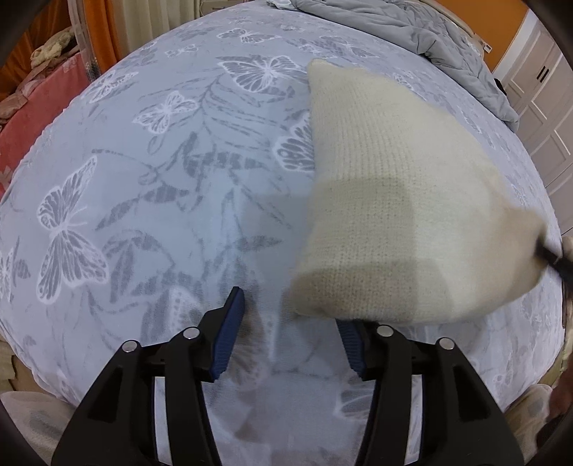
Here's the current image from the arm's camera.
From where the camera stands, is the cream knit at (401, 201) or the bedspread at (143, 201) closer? The cream knit.
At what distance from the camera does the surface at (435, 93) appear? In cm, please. 37.2 centimeters.
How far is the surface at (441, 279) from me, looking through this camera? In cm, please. 7.7 centimeters.
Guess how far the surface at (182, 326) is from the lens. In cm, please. 11.2 centimeters.
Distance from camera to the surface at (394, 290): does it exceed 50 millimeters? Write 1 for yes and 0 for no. 1
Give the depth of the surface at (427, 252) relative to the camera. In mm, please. 78 millimeters.
